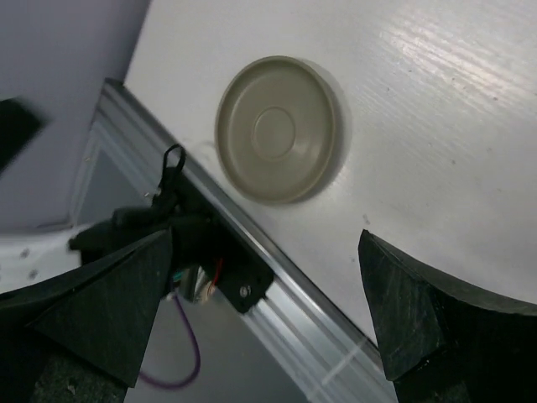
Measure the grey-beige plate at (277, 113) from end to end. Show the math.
Actual size ≈ 14.2 cm
Opposite edges: (276, 56), (276, 202)
Size in the image = 202 - 56 = 146 px
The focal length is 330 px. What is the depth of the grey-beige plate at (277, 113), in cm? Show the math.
Depth = focal length · actual size / size in the image = 330 · 14.2 / 146 = 32.1 cm
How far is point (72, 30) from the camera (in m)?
0.425
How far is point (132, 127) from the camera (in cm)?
47.5
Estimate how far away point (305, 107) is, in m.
0.315
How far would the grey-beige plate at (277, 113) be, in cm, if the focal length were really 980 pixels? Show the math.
Depth = focal length · actual size / size in the image = 980 · 14.2 / 146 = 95.3 cm
